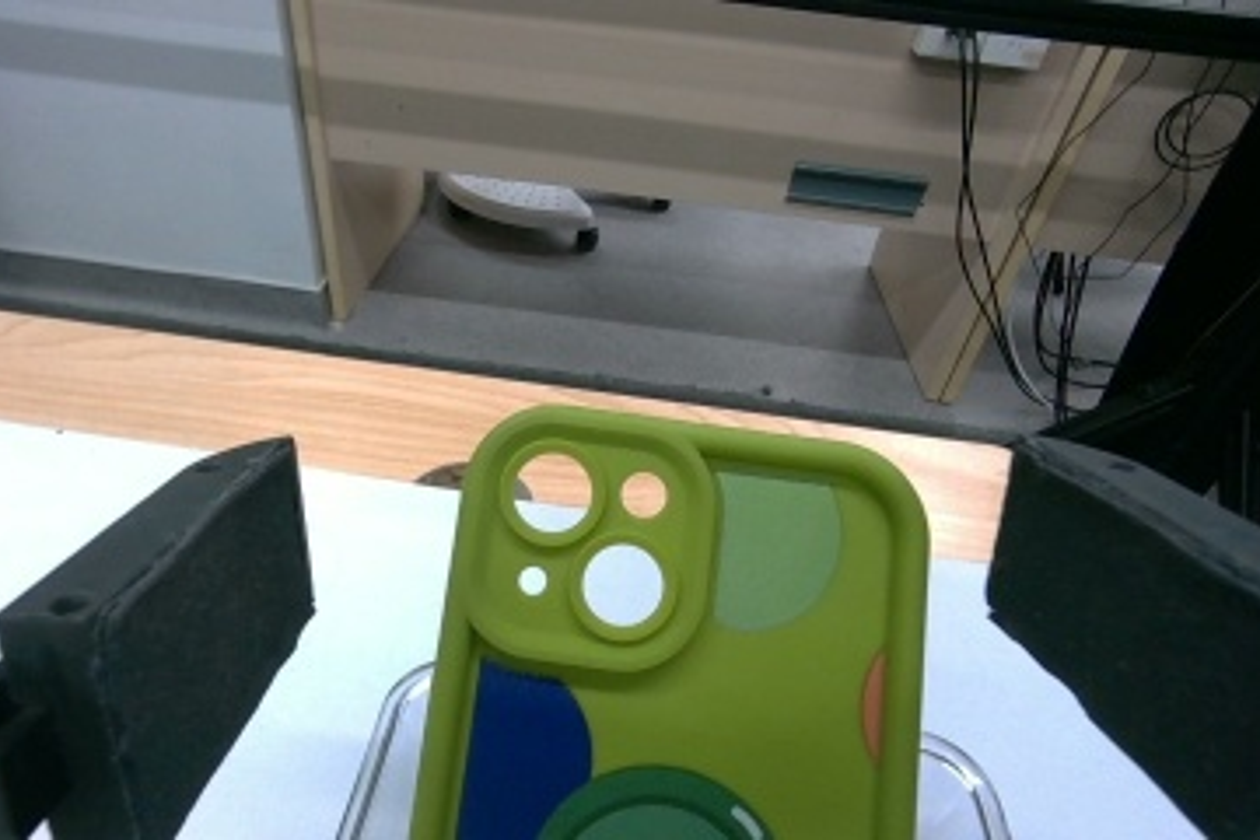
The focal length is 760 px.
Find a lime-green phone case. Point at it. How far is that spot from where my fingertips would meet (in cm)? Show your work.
Where the fingertips would meet: pixel (642, 464), depth ≈ 11.2 cm
Lime-green phone case: pixel (680, 666), depth ≈ 12.1 cm
Ahead = object depth − fingertip depth = 12.1 − 11.2 = 0.9 cm
Right of the fingertips ≈ 0.7 cm
Down from the fingertips ≈ 3.3 cm
Straight-line distance = √(ahead² + right² + down²) = √(0.9² + 0.7² + 3.3²) = 3.5 cm
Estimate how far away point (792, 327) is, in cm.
164.1
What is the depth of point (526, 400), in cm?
34.0
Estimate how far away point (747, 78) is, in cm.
114.1
